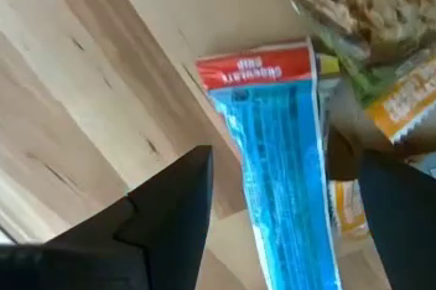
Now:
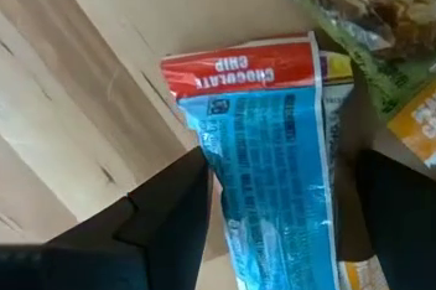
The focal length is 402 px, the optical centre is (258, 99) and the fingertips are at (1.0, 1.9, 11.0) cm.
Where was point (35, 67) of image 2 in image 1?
[100, 61]
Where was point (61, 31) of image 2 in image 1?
[122, 33]
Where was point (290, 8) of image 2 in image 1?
[296, 19]
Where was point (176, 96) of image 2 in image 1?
[207, 88]
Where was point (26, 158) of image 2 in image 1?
[88, 132]
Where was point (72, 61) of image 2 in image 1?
[130, 57]
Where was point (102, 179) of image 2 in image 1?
[147, 149]
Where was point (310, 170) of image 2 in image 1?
[308, 141]
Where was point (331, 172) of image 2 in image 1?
[324, 142]
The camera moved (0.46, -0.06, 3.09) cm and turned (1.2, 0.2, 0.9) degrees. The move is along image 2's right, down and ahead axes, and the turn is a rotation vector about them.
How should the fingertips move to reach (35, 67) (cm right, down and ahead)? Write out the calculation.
Same point in image 1: (100, 61)
Lens distortion: small
Corrected for the turn = (100, 61) rotated by (-1.2, -0.2, -0.9) degrees = (98, 72)
Parallax in x = 98 - 35 = 63 px
Pixels from centre = 98 - 258 = -160 px
Depth = (focal length * move right - pixels from centre * move ahead) / parallax = (402 * 0.46 - (-160) * 3.09) / 63 = (184.92 - (-494.4)) / 63 = 679.32 / 63 = 10.8 cm
Right of the camera = (x - centre x) * depth / focal length = (35 - 258) * 10.8 / 402 = -6.0 cm
Down from the camera = (y - centre y) * depth / focal length = (67 - 99) * 10.8 / 402 = -0.9 cm
Offset = (right, down, depth) - fingertips = (-6.0, -0.9, 10.8) - (1.0, 1.9, 11.0) = (-7.0, -2.8, -0.2) cm
Would the fingertips close on that exact spot? no
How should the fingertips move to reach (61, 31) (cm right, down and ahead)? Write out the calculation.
Same point in image 1: (122, 33)
Lens distortion: small
Corrected for the turn = (122, 33) rotated by (-1.2, -0.2, -0.9) degrees = (120, 44)
Parallax in x = 120 - 61 = 59 px
Pixels from centre = 120 - 258 = -138 px
Depth = (focal length * move right - pixels from centre * move ahead) / parallax = (402 * 0.46 - (-138) * 3.09) / 59 = (184.92 - (-426.42)) / 59 = 611.34 / 59 = 10.4 cm
Right of the camera = (x - centre x) * depth / focal length = (61 - 258) * 10.4 / 402 = -5.1 cm
Down from the camera = (y - centre y) * depth / focal length = (31 - 99) * 10.4 / 402 = -1.8 cm
Offset = (right, down, depth) - fingertips = (-5.1, -1.8, 10.4) - (1.0, 1.9, 11.0) = (-6.1, -3.7, -0.6) cm
Would the fingertips close on that exact spot? no
